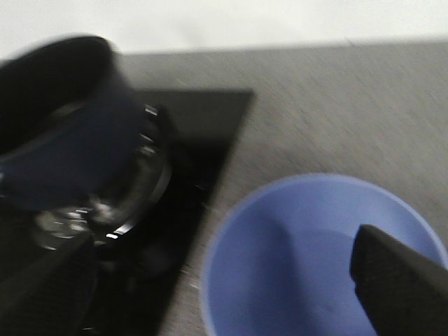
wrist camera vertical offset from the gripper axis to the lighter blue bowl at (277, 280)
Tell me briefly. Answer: The lighter blue bowl at (277, 280) is 111 millimetres down.
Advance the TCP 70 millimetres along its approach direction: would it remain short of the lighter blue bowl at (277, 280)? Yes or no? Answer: Yes
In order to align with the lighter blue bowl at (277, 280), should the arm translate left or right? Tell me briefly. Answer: Pretty sure it's right.
